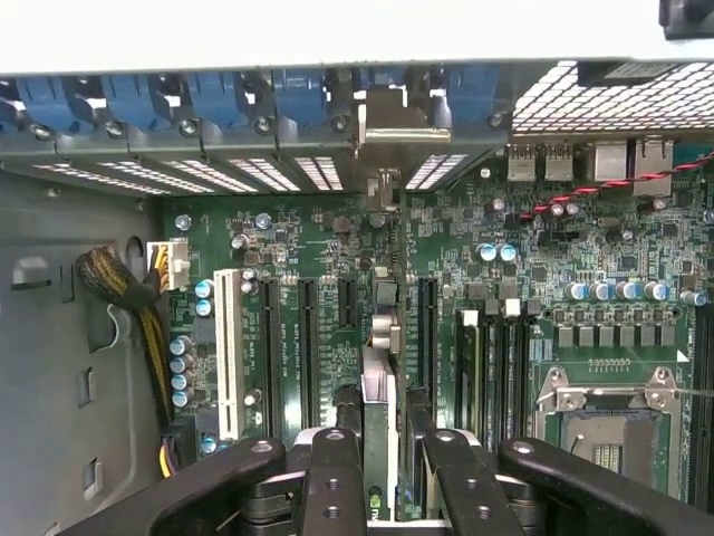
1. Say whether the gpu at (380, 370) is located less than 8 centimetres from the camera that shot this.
no
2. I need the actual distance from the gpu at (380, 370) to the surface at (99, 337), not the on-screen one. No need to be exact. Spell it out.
twelve centimetres
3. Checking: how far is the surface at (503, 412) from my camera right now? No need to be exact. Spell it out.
twenty-three centimetres
